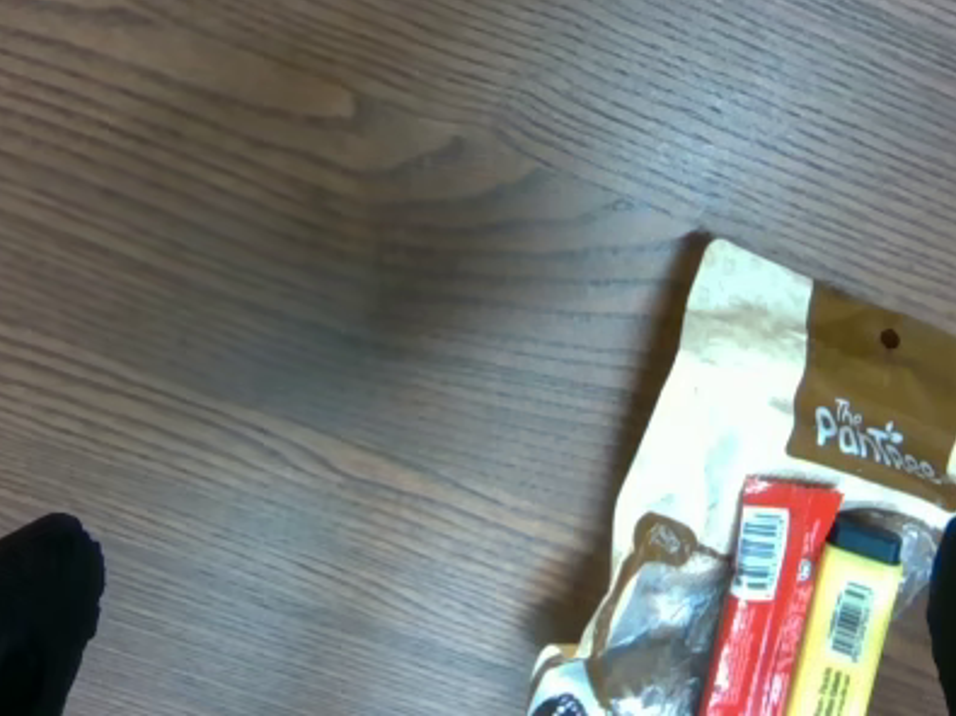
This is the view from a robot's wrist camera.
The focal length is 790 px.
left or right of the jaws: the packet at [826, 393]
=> Easy: right.
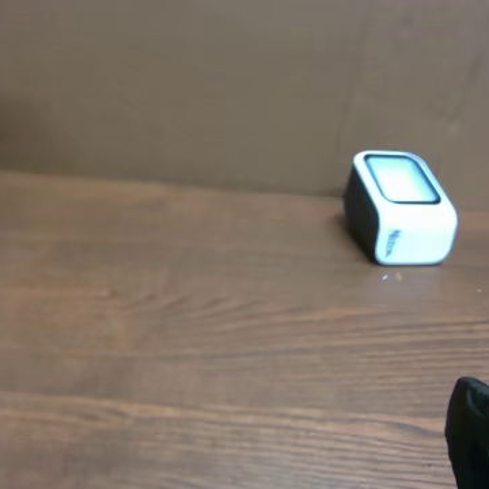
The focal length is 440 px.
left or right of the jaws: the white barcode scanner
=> Easy: right.
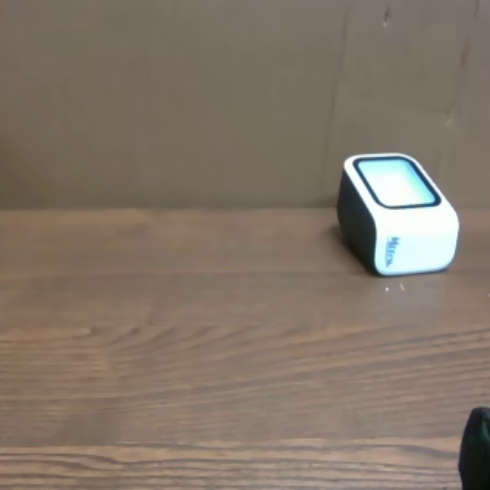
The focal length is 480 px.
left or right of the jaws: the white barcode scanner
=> Easy: right.
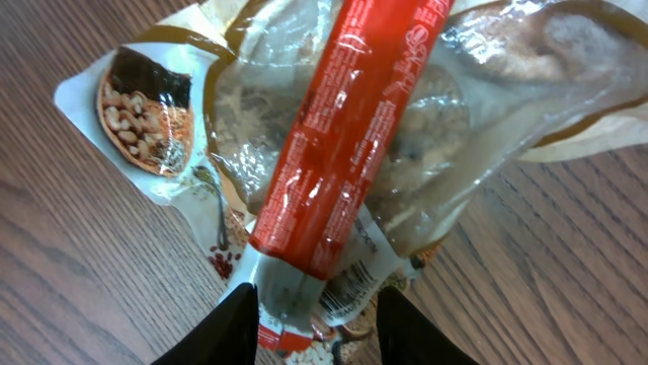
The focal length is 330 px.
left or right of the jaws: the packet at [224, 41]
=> Easy: left.
